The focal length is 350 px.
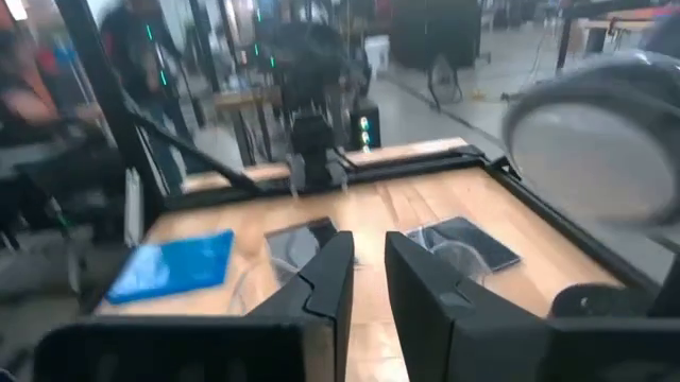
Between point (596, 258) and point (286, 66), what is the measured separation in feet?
1.721

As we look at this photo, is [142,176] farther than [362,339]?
Yes

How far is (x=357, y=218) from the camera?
0.630 metres

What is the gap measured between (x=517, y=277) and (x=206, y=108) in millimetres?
1925

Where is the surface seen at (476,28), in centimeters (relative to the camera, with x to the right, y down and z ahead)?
(176.7, -206.5, 437.4)

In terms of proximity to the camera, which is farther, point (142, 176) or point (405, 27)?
point (405, 27)

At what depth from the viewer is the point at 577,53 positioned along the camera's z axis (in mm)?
3553

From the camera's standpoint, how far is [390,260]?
96 mm

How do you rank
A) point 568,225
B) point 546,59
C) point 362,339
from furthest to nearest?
point 546,59 > point 568,225 > point 362,339

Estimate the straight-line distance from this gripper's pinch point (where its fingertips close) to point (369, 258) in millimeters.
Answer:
425

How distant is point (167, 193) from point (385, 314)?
580 mm

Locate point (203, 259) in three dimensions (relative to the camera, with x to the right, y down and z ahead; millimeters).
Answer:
(-224, 117, 567)

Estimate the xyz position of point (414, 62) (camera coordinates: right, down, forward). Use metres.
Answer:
(1.009, -1.683, 4.541)

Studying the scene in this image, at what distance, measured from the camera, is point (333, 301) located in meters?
0.062

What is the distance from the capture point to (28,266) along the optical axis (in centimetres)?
208.8

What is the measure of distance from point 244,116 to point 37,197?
1.282 meters

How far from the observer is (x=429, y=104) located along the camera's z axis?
4185 mm

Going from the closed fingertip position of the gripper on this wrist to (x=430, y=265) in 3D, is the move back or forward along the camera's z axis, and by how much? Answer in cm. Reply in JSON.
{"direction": "back", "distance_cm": 3.2}

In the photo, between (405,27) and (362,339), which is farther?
(405,27)

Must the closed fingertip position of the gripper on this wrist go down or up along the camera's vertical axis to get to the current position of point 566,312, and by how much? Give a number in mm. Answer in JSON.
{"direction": "down", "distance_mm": 115}

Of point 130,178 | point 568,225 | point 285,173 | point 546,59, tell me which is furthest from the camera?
point 546,59

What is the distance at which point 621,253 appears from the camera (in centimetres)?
44.5

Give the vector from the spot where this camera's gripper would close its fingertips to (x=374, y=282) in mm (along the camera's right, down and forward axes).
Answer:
(39, 111, 365)

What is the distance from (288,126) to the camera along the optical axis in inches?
27.33

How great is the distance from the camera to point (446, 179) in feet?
2.344

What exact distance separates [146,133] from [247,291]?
1.361 feet

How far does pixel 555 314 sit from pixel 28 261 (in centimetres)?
282.8
